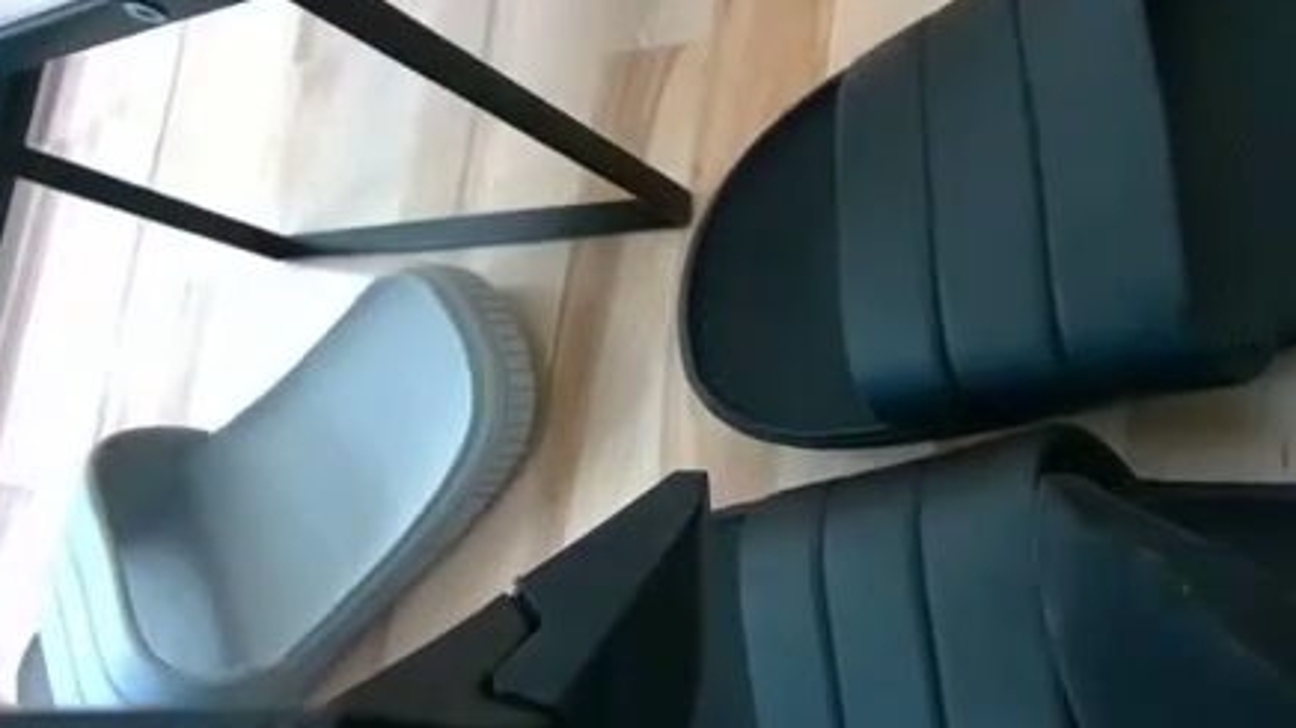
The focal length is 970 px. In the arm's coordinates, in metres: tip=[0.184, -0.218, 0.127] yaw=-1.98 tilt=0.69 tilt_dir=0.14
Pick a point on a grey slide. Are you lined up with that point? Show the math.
Grey slide: pixel (254, 533)
Going straight down, the gripper lands at: (1000, 532)
Gap right in the image ~ -0.273 m
Gap up in the image ~ 0.005 m
Image right, in the arm's axes = (cos(yaw), sin(yaw)) = (cos(-1.98), sin(-1.98)) = (-0.398, -0.917)
Image up, in the arm's axes = (-sin(yaw), cos(yaw)) = (0.917, -0.398)
Move = gap right * image right + gap up * image up = -0.273 * (-0.398, -0.917) + 0.005 * (0.917, -0.398) = (0.113, 0.248) m
New position = tip + move = (0.184, -0.218) + (0.113, 0.248) = (0.297, 0.030) m
Distance to move = sqrt(0.113**2 + 0.248**2) = 0.273 m
Lined up (within 0.02 m)? 0.273 >= 0.02, so no
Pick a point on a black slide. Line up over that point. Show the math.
Black slide: pixel (1276, 126)
Going straight down, the gripper lands at: (1000, 532)
Gap right in the image ~ 0.054 m
Gap up in the image ~ 0.079 m
Image right, in the arm's axes = (cos(yaw), sin(yaw)) = (cos(-1.98), sin(-1.98)) = (-0.398, -0.917)
Image up, in the arm's axes = (-sin(yaw), cos(yaw)) = (0.917, -0.398)
Move = gap right * image right + gap up * image up = 0.054 * (-0.398, -0.917) + 0.079 * (0.917, -0.398) = (0.051, -0.081) m
New position = tip + move = (0.184, -0.218) + (0.051, -0.081) = (0.235, -0.299) m
Distance to move = sqrt(0.051**2 + (-0.081)**2) = 0.096 m
Already lined up (within 0.02 m)? 0.096 >= 0.02, so no
